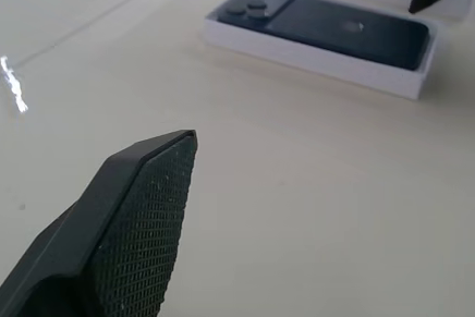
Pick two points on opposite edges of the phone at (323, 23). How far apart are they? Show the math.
True size ≈ 16.1 cm
Edge pixels: (229, 0), (425, 49)
Apparent size = √((425 − 229)² + (49 − 0)²) = 202 px
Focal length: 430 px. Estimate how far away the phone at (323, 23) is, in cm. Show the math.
Distance = focal length × true size / apparent size = 430 × 16.1 / 202 = 34.3 cm
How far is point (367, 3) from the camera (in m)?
0.41
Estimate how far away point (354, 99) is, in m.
0.29
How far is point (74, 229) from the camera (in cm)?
6.1
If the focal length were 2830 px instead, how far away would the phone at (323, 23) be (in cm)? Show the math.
Distance = focal length × true size / apparent size = 2830 × 16.1 / 202 = 225.6 cm
